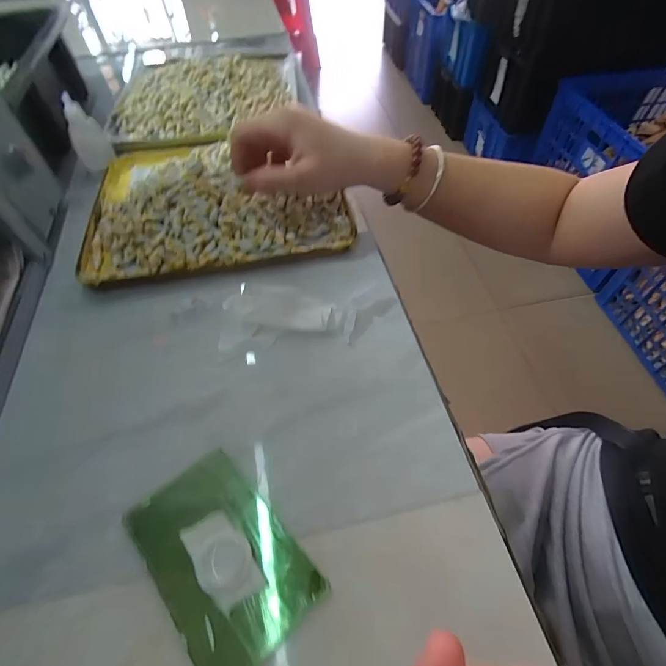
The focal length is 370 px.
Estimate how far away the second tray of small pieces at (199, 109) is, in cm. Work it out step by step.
Edge pixels: (111, 114), (291, 95)
Physical span: about 24.8 cm
Span in pixels = sqrt((291 - 111)^2 + (114 - 95)^2) = 181 px
Depth = focal length * physical span / span in pixels = 370 * 24.8 / 181 = 50.7 cm
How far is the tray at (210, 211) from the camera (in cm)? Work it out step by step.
Edge pixels: (79, 249), (354, 214)
Physical span: about 27.8 cm
Span in pixels = sqrt((354 - 79)^2 + (249 - 214)^2) = 277 px
Depth = focal length * physical span / span in pixels = 370 * 27.8 / 277 = 37.1 cm
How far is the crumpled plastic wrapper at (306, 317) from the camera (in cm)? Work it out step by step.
Edge pixels: (224, 312), (395, 303)
Physical span: about 13.4 cm
Span in pixels = sqrt((395 - 224)^2 + (312 - 303)^2) = 171 px
Depth = focal length * physical span / span in pixels = 370 * 13.4 / 171 = 29.0 cm
